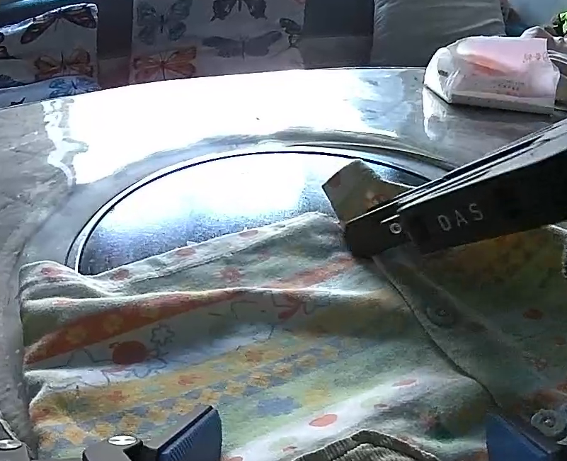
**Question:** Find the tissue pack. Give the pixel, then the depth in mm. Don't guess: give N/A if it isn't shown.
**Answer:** (493, 73), 474 mm

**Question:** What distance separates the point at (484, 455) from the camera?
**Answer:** 144 mm.

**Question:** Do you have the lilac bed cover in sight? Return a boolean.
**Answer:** False

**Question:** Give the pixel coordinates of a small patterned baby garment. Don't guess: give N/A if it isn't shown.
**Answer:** (323, 349)

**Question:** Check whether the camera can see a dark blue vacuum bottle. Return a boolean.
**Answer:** False

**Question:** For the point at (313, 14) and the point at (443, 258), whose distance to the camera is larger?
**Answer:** The point at (313, 14).

